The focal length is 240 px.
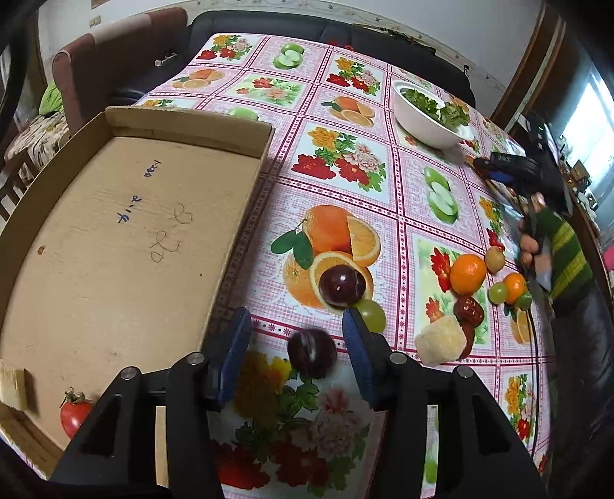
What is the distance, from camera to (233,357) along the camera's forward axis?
0.273ft

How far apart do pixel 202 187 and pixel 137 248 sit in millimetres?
71

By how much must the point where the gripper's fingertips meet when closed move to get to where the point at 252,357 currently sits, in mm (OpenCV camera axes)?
(-24, 26, -5)

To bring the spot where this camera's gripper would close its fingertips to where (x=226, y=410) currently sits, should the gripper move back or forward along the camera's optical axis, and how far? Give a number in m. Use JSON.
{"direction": "back", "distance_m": 0.024}

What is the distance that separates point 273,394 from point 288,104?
31.7 cm

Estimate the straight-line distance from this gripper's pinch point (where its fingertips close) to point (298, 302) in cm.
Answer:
1.8

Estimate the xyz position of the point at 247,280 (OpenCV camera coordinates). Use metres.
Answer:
(-0.031, 0.018, 0.149)

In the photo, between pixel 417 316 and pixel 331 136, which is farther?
pixel 331 136

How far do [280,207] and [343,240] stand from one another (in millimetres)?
55

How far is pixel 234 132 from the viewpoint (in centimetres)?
18.4

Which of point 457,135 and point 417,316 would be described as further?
point 457,135

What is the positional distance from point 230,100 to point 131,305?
0.268m

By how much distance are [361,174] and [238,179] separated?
0.394ft

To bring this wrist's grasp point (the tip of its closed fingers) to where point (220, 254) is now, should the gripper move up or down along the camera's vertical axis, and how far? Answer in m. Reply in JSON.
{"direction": "up", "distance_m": 0.033}

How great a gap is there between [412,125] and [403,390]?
1.084 feet

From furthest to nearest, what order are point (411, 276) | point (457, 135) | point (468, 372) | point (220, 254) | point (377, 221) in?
1. point (457, 135)
2. point (377, 221)
3. point (411, 276)
4. point (220, 254)
5. point (468, 372)

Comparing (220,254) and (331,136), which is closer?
(220,254)

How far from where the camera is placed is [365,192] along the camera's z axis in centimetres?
21.1

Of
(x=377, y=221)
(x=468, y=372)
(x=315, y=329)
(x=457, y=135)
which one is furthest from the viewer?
(x=457, y=135)

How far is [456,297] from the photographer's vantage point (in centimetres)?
17.1

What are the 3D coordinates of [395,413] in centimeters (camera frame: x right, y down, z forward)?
(2.9, 4.6, 5.2)

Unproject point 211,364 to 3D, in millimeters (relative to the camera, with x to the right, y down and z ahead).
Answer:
(-30, 41, 75)

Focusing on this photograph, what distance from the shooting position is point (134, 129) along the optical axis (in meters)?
0.184

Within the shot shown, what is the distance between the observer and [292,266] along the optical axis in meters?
0.160

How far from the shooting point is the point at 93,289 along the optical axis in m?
0.115

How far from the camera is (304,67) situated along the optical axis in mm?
320

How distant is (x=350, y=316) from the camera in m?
0.109
